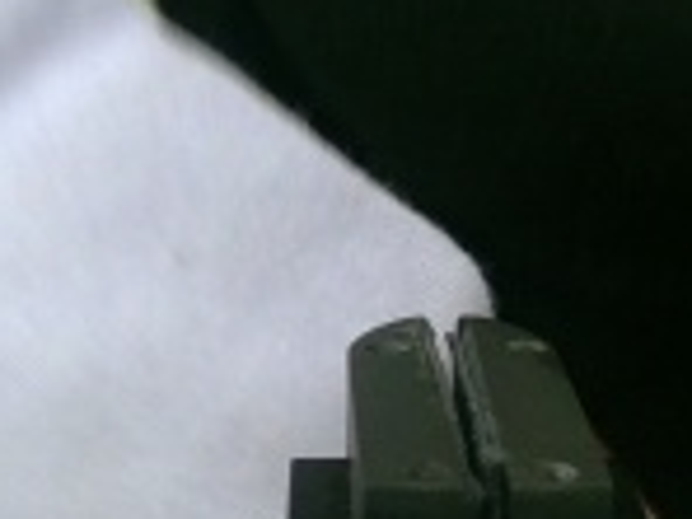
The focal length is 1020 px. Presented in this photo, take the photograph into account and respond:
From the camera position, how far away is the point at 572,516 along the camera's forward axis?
7.5 centimetres

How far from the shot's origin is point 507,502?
7.5cm

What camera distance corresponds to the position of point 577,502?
7.5 centimetres

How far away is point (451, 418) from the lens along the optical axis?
87mm

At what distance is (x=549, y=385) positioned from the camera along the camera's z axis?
0.299 ft

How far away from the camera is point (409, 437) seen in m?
0.083

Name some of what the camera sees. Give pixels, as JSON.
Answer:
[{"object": "lavender sock", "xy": [49, 334]}]
